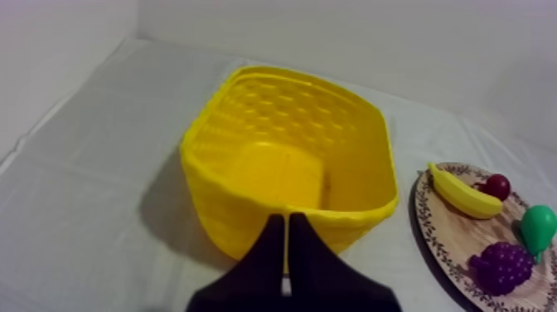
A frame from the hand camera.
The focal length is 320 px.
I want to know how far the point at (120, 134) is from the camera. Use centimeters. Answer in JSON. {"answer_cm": 41.1}
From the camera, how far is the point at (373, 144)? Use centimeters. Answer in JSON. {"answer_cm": 36.3}
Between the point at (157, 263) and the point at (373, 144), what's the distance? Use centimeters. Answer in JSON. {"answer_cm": 26.9}
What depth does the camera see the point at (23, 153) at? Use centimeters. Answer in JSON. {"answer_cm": 33.6}
